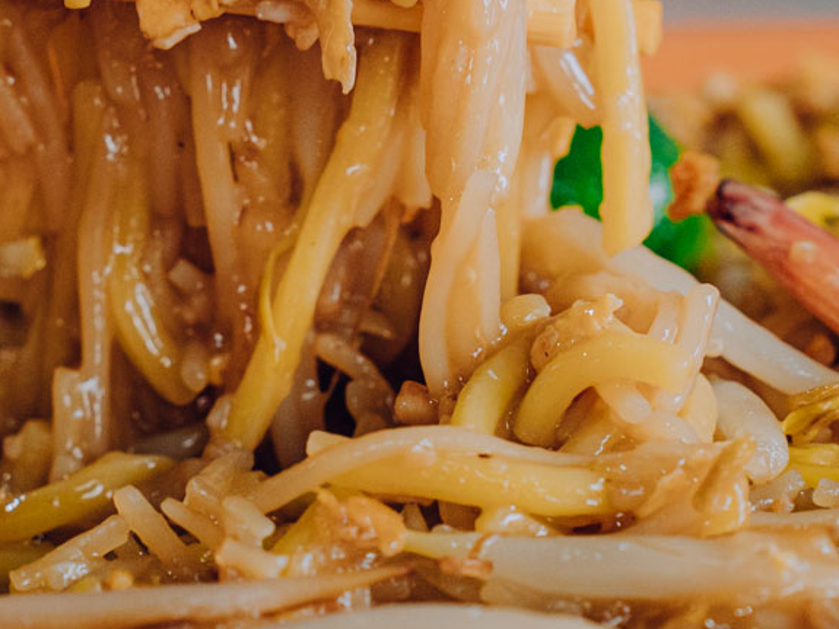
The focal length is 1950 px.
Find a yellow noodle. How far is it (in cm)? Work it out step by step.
Location: (318, 242)
Edge pixels: (240, 444), (397, 41)
Size in pixels = √((397 - 240)² + (444 - 41)²) = 433 px
True size ≈ 3.8 cm
Depth = focal length × true size / size in pixels = 1950 × 3.8 / 433 = 17.1 cm
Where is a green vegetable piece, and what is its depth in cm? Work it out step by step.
Location: (591, 194)
Edge pixels: (569, 152), (705, 242)
Size in pixels = √((705 - 569)² + (242 - 152)²) = 163 px
True size ≈ 1.6 cm
Depth = focal length × true size / size in pixels = 1950 × 1.6 / 163 = 19.1 cm
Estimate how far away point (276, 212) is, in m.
0.179
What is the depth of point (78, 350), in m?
0.188
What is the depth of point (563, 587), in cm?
14.8
